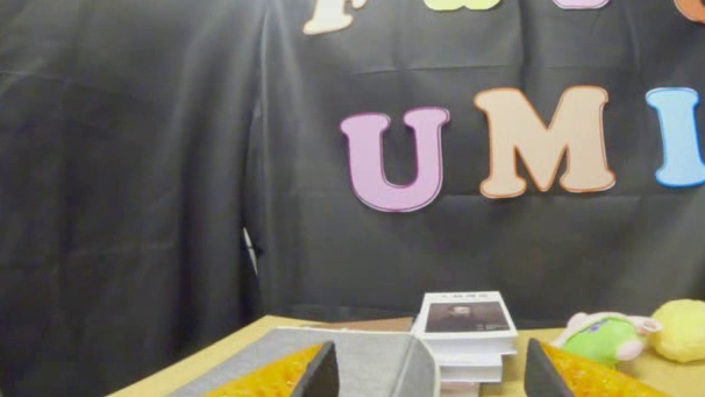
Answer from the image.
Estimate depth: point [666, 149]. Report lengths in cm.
75.3
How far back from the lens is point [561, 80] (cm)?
88.4
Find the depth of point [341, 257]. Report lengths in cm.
110.9
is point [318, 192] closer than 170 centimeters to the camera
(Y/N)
Y.
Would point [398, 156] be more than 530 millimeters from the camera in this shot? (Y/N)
Y.
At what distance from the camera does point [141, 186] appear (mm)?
930
